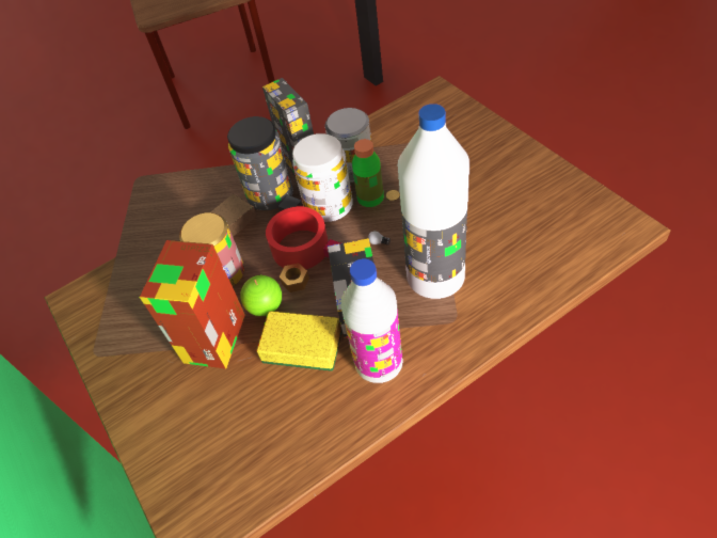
How far is the jar at pixel 259,162 from where the picture was taken? Answer: I'd estimate 100.2 cm.
which is deeper the spot at 280,127 or the bottle at pixel 371,323 Answer: The more distant is the spot at 280,127.
Along the camera's depth axis, how much farther is the spot at 688,77 than the spot at 368,218? Answer: That's about 131.2 cm.
